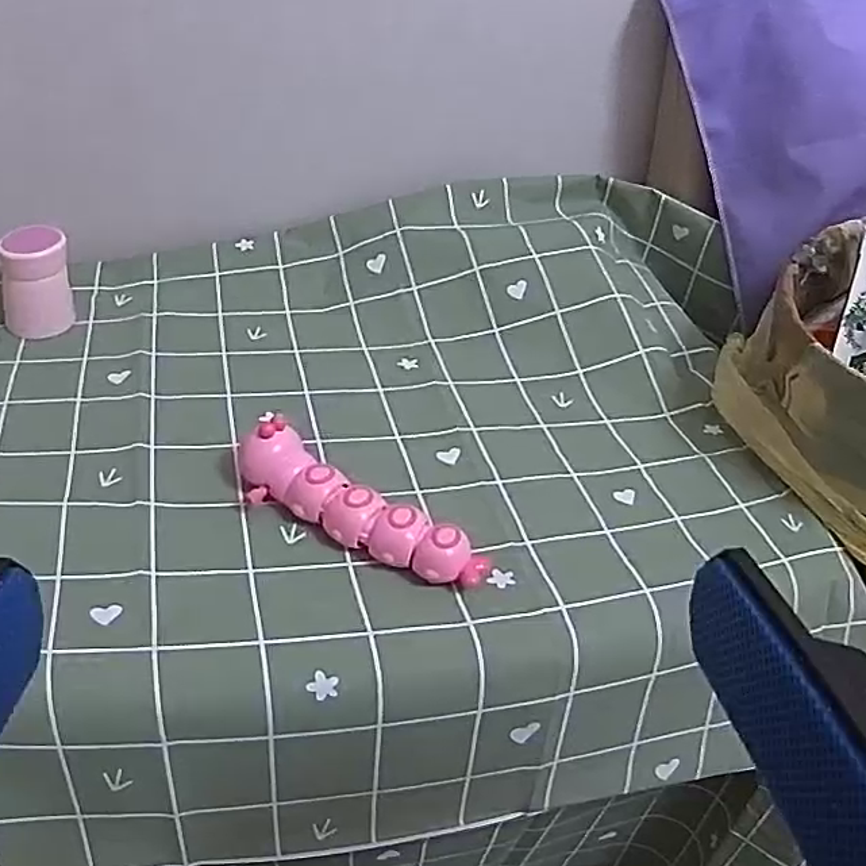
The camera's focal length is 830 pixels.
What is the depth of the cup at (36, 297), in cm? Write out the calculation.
Physical span ≈ 8.2 cm
Endpoints: (28, 224), (42, 340)
Span in the image = √((42 − 28)² + (340 − 224)²) = 117 px
Distance = focal length × physical span / span in the image = 830 × 8.2 / 117 = 58.2 cm
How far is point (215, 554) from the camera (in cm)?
40.3
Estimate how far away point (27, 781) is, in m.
0.32
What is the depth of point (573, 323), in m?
0.58
